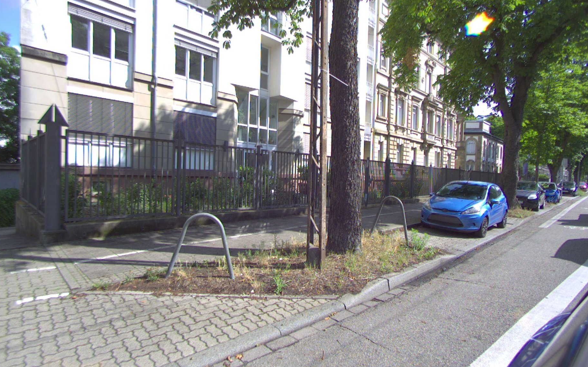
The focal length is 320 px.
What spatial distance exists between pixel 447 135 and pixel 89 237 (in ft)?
122

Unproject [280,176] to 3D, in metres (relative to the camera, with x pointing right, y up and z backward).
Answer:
(-0.43, 0.23, -10.17)

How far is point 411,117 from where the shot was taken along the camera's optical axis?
2940cm

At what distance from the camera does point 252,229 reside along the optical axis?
24.7ft

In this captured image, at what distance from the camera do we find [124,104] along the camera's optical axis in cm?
1199

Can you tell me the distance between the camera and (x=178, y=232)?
690 centimetres

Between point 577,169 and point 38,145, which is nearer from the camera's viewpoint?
point 38,145

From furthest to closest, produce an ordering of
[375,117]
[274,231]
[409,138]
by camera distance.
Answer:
[409,138] → [375,117] → [274,231]

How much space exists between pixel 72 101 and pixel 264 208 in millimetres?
7713

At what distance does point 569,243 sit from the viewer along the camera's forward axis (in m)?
7.94

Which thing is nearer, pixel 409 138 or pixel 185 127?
pixel 185 127

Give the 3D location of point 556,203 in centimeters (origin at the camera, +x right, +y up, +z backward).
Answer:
(1627, -119, -2028)

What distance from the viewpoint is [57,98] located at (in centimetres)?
1044

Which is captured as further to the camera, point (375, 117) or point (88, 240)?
point (375, 117)

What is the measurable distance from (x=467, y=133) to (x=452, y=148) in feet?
41.1

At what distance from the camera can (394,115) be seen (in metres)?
27.1

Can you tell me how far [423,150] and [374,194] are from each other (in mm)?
17358

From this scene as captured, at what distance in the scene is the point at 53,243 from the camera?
5.62 meters

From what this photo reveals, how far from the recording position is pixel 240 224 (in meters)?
8.15

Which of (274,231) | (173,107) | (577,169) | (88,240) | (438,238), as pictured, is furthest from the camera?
(577,169)

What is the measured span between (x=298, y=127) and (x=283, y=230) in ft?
39.7

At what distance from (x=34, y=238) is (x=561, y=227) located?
48.4 feet

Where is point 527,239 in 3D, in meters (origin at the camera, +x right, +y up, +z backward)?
(6.03, -1.39, -8.42)
